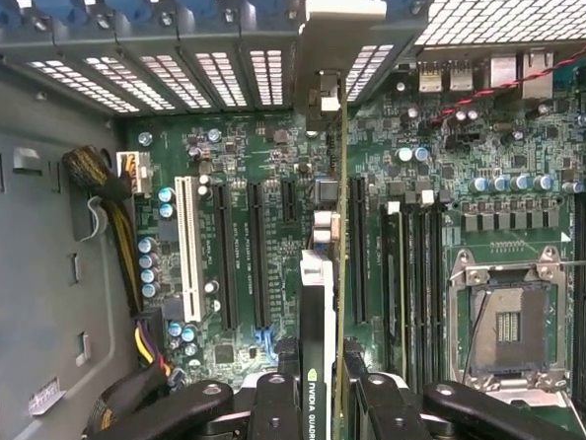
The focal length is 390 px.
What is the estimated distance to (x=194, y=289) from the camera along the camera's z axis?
228 millimetres

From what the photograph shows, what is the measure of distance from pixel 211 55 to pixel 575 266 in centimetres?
25.2

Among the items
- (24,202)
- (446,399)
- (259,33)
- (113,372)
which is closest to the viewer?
(446,399)

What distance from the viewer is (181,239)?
8.92 inches

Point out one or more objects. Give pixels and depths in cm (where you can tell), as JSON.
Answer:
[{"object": "motherboard", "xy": [247, 186], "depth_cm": 23.9}, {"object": "gpu", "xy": [321, 286]}, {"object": "open CPU socket", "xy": [509, 324], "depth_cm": 24.6}]

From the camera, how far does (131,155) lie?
0.702 feet

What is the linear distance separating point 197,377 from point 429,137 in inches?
8.25

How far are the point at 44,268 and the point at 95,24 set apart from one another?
0.099 m

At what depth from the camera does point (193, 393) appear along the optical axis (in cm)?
9.7

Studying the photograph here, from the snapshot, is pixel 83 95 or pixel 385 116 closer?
pixel 83 95

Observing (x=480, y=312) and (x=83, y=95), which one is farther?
(x=480, y=312)

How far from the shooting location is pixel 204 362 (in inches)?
9.60

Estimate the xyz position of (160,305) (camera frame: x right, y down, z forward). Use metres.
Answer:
(-0.083, 0.053, 0.240)

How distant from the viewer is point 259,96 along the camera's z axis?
0.675 ft

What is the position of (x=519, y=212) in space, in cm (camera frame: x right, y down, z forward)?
(14.2, -0.5, 24.0)

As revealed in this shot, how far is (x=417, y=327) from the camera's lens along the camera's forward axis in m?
0.242

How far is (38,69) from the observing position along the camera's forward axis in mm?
148
